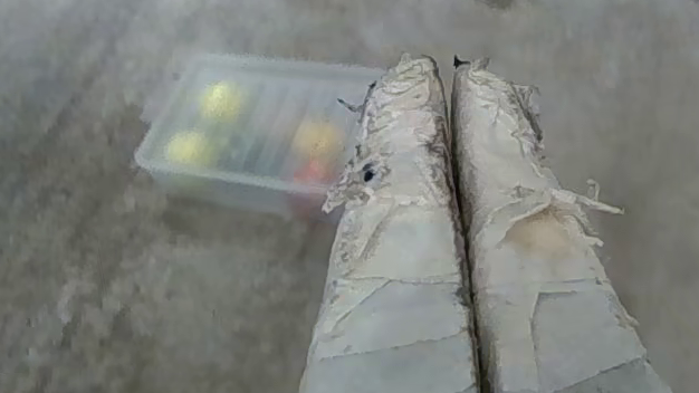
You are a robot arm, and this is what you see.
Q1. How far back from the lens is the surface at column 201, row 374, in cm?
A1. 77.4 cm.

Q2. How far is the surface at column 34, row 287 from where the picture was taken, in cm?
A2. Its depth is about 86.4 cm.

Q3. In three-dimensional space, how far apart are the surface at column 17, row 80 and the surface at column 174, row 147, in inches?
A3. That's roughly 14.2 in.

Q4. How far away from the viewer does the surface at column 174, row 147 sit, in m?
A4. 0.871 m or so.

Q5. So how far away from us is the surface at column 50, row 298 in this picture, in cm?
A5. About 85.3 cm from the camera.

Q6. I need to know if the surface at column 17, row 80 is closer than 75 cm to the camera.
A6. No

